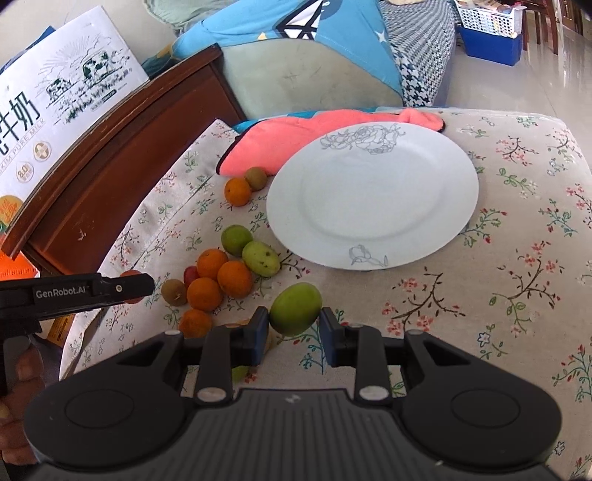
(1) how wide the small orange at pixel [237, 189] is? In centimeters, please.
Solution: 3
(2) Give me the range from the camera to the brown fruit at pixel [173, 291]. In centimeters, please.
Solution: 24
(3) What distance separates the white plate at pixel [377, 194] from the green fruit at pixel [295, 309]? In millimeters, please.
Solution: 155
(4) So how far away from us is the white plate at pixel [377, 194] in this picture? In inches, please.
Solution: 10
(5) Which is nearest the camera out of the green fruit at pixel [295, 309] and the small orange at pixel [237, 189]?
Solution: green fruit
